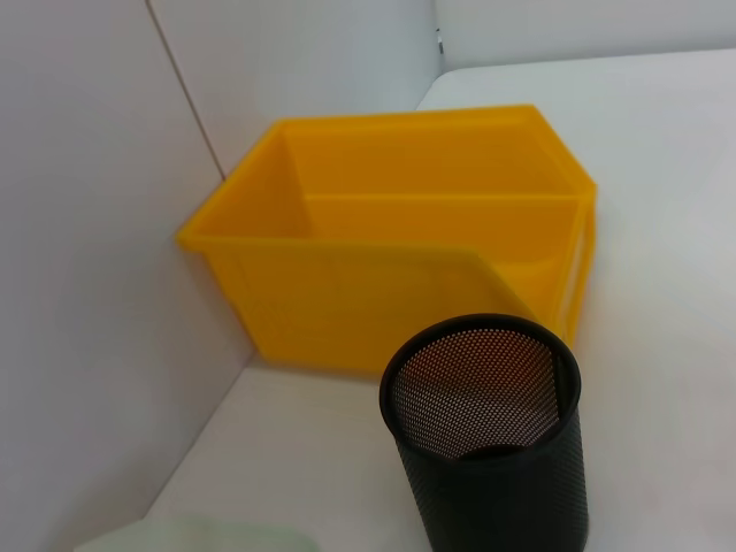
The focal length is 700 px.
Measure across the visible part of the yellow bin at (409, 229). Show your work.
True size ≈ 24.4 cm
Edge pixels: (205, 255), (594, 231)
Apparent size = √((594 − 205)² + (255 − 231)²) = 390 px
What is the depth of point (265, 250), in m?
0.393
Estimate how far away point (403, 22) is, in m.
0.694
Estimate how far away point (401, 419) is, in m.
0.318
